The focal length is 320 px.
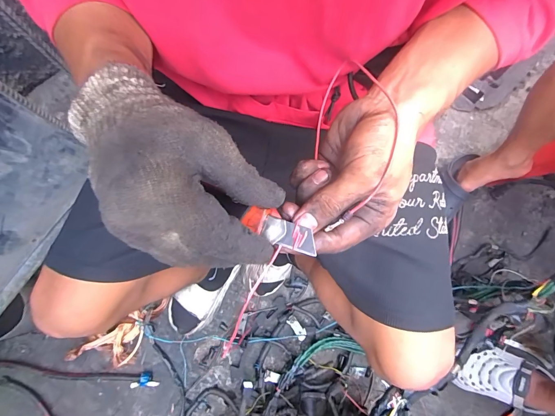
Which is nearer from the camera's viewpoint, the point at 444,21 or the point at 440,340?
the point at 444,21

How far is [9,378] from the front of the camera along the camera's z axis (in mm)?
758

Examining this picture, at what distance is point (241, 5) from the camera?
267 millimetres

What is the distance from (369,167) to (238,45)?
19.3 centimetres

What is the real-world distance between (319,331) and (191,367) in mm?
324

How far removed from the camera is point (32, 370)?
2.599 feet

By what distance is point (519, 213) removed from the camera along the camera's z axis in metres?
0.881

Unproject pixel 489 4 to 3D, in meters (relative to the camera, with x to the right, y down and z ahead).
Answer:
(0.172, -0.165, 0.253)

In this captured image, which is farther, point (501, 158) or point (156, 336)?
point (156, 336)

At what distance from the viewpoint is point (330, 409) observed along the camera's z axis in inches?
30.28

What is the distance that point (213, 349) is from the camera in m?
0.800

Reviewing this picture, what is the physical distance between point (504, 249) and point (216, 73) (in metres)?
0.902

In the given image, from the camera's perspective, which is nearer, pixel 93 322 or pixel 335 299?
pixel 93 322

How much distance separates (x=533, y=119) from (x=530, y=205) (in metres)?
0.423

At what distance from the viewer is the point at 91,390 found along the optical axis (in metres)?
0.780

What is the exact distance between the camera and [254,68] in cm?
33.8

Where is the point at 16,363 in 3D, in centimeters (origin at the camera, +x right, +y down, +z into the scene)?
(-61.4, 36.8, 79.3)

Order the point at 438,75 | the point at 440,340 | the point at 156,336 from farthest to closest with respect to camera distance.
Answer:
1. the point at 156,336
2. the point at 440,340
3. the point at 438,75

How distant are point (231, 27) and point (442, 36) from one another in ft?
0.591

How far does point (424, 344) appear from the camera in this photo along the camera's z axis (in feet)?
1.200

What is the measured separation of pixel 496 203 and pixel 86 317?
3.237ft

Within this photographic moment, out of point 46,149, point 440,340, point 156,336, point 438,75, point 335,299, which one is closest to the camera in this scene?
point 438,75

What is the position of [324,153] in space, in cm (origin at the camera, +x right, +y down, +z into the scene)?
(4.0, -4.6, 26.8)
